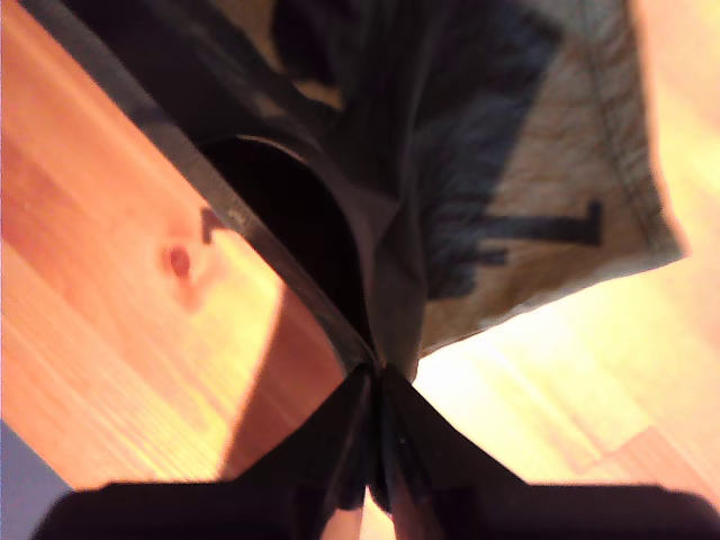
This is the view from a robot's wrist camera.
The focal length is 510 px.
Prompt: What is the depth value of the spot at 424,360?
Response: ~0.273m

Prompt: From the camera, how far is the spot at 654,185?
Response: ~0.244m

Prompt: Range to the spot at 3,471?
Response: ~0.319m

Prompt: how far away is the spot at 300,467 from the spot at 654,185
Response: ~0.230m

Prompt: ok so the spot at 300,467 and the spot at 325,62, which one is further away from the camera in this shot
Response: the spot at 325,62

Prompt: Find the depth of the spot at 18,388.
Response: ~0.301m

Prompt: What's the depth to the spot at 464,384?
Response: ~0.273m

